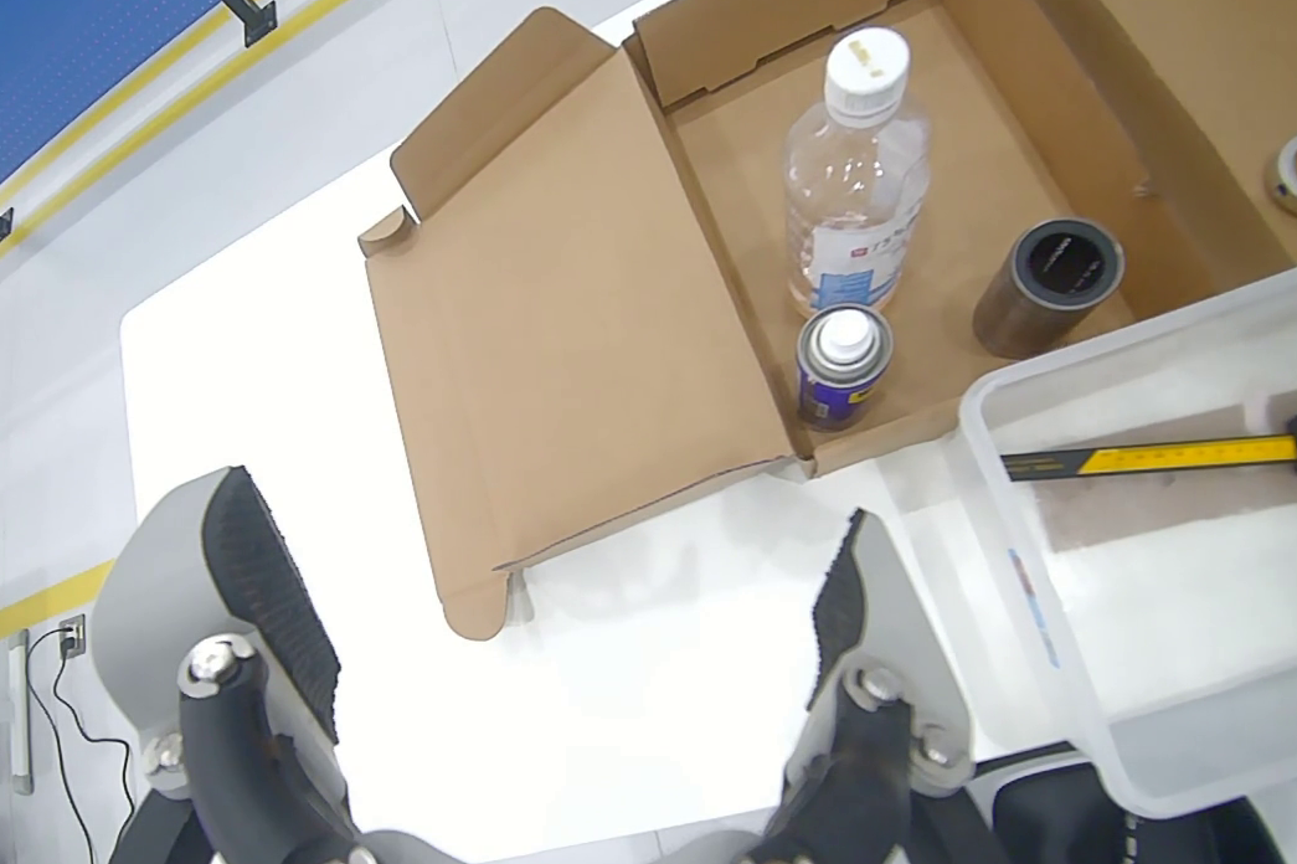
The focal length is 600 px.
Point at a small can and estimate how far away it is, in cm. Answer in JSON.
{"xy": [844, 349], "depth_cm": 28.0}
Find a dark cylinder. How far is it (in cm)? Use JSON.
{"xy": [1059, 271], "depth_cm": 29.9}
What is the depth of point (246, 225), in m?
1.747
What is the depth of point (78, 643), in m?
1.695
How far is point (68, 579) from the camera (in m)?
1.752
